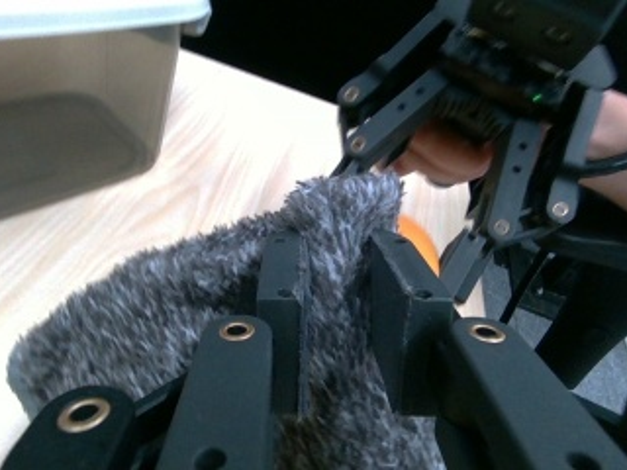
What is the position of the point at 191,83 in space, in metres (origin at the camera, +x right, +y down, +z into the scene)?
(-0.125, -0.155, 0.430)

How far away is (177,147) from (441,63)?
9.49 inches

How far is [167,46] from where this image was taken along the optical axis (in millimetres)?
257

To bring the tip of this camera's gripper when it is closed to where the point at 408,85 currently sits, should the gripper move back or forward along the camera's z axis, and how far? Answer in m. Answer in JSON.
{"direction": "forward", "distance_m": 0.075}

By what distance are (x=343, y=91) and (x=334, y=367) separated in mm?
119

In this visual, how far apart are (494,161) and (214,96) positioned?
1.072ft

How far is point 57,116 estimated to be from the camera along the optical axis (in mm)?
231

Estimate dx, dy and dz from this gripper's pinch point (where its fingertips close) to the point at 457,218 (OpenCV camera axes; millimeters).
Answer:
(127, -23, 283)

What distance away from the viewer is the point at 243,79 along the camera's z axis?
0.47m

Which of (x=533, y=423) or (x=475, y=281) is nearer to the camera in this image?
(x=533, y=423)

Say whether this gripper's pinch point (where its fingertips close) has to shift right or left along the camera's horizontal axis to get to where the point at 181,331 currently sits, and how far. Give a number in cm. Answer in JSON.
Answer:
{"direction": "left", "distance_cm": 3.6}

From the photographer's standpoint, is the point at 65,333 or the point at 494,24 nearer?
the point at 65,333

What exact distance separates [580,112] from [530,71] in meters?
0.02

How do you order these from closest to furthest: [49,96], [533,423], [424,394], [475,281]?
1. [533,423]
2. [424,394]
3. [475,281]
4. [49,96]

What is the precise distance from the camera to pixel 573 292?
0.46 m

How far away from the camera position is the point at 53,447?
50 mm

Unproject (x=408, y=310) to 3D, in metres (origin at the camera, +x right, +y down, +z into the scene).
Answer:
(0.017, 0.013, 0.077)

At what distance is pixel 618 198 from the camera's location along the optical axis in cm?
33.8

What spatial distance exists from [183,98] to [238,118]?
0.183 ft

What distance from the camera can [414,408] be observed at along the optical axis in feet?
0.26

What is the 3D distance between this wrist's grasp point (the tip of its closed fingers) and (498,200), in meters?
0.08

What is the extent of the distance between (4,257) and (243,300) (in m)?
0.21

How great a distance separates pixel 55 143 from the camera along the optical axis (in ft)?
0.80

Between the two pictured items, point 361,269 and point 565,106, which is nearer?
point 361,269

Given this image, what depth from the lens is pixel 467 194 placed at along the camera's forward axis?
43.2cm

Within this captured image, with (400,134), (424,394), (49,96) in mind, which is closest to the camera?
(424,394)

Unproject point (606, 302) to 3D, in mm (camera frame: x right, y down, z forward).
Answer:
(293, 68, 434)
